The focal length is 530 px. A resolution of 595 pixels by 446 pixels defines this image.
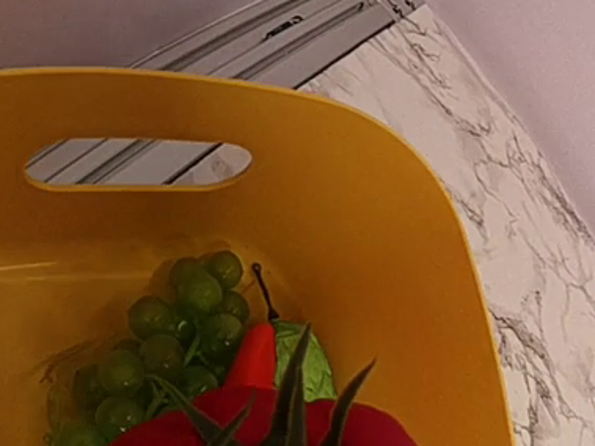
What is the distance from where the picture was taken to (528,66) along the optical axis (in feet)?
1.582

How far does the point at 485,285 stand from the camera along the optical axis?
380 millimetres

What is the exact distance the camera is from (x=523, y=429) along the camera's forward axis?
14.10 inches

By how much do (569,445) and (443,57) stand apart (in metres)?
0.356

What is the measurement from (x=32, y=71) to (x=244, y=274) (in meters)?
0.165

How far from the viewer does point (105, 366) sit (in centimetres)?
19.0

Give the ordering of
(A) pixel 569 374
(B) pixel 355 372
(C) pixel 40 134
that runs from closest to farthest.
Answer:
1. (C) pixel 40 134
2. (B) pixel 355 372
3. (A) pixel 569 374

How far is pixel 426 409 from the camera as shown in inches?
7.95

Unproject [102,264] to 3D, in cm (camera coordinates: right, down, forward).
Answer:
(-8.8, 1.8, 22.8)

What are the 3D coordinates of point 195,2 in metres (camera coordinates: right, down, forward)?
(-0.065, -0.148, 0.330)

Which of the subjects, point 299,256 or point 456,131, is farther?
point 456,131

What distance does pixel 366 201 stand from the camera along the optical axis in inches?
8.26

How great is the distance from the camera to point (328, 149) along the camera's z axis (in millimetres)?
197

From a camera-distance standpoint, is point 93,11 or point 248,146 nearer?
point 248,146

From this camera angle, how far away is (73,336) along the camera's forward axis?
21.2cm

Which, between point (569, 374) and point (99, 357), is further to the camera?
point (569, 374)

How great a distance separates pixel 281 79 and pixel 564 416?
354 mm

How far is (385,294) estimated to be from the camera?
8.62 inches

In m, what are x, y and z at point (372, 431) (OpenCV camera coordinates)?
(0.014, 0.038, 0.092)

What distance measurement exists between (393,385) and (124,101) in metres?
0.155

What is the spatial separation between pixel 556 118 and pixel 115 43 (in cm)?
42.3

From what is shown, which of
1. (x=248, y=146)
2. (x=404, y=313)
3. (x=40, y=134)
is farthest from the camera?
(x=404, y=313)

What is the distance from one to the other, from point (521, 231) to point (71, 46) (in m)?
0.373
